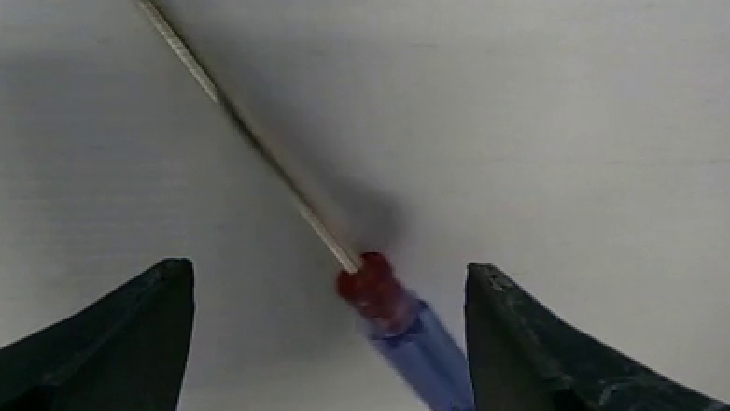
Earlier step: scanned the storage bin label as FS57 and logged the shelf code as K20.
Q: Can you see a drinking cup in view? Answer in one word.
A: No
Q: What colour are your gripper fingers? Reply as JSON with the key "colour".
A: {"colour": "black"}
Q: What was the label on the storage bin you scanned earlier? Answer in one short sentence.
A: The storage bin label was FS57.
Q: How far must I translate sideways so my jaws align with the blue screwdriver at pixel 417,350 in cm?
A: right by 2
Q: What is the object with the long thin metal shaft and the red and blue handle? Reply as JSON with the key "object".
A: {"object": "screwdriver"}
